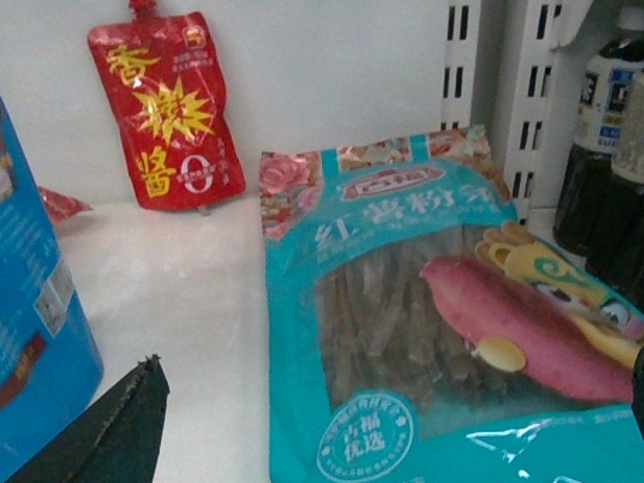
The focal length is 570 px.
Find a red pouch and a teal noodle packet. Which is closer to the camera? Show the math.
Red pouch: at (157, 62), depth ≈ 43.9 cm
Teal noodle packet: at (455, 441), depth ≈ 21.8 cm
Depths: 21.8 < 43.9
Closer to the camera: teal noodle packet
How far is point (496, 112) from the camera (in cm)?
54.0
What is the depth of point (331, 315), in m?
0.306
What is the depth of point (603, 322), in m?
0.273
